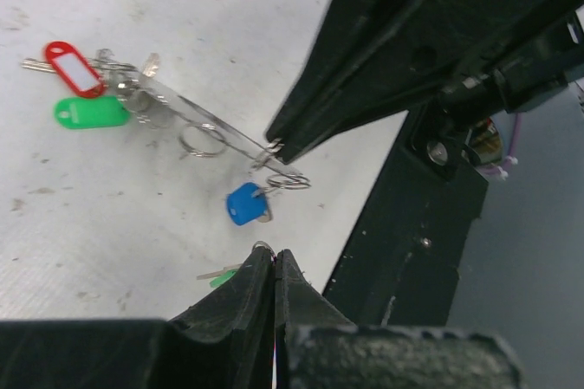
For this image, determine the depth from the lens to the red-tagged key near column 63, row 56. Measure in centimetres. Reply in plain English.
In camera coordinates, the red-tagged key near column 63, row 56 has a depth of 26.4 cm.

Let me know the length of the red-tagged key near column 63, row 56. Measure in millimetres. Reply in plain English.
The longest measurement of the red-tagged key near column 63, row 56 is around 48 mm.

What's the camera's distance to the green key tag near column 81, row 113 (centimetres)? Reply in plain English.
Along the camera's viewing axis, the green key tag near column 81, row 113 is 25.8 cm out.

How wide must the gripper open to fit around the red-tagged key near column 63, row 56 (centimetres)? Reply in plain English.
The red-tagged key near column 63, row 56 is roughly 2.2 cm across.

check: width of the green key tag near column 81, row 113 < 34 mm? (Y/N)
Y

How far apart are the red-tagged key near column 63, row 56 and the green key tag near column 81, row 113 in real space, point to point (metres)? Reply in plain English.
The actual distance between the red-tagged key near column 63, row 56 and the green key tag near column 81, row 113 is close to 0.045 m.

